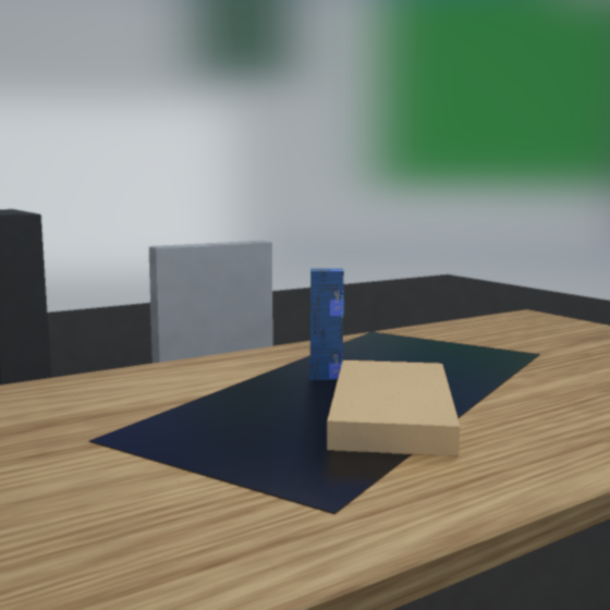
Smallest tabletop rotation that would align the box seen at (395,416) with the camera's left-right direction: 83 degrees
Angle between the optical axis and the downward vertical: 80 degrees
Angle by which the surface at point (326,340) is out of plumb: 0 degrees
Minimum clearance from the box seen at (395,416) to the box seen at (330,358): 1.2 centimetres
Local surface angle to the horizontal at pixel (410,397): 0 degrees
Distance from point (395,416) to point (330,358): 22.8 centimetres
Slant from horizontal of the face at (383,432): 90 degrees
